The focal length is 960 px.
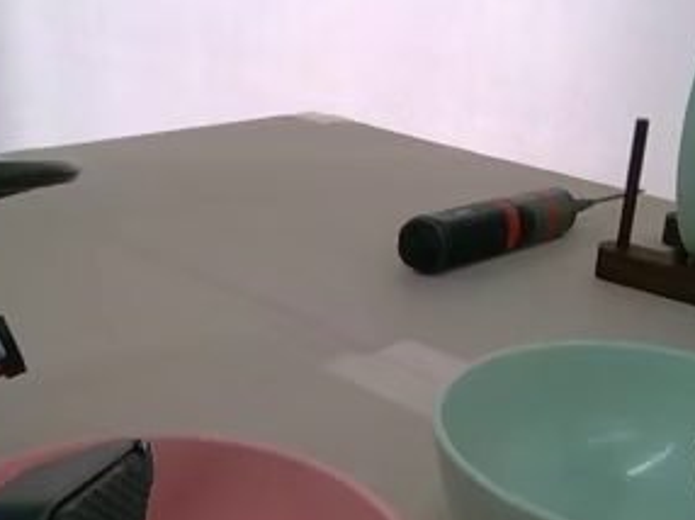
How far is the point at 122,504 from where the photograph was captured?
8.9 cm

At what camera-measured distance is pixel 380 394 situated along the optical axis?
0.432 m

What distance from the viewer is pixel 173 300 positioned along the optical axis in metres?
0.533

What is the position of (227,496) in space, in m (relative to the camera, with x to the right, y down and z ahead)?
(-0.035, 0.070, 0.276)

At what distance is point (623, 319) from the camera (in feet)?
1.772

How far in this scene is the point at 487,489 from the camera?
251 mm

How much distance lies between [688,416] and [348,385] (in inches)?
6.17

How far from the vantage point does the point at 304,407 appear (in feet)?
1.366

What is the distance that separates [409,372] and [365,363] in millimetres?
22

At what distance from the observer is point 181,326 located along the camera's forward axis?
496mm

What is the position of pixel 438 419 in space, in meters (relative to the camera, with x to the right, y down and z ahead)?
(0.027, 0.048, 0.286)

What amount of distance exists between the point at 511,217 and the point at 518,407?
0.925 feet

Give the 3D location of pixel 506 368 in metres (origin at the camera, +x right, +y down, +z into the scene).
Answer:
(0.056, 0.039, 0.339)

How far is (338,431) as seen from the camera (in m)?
0.398

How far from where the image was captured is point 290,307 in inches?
20.89
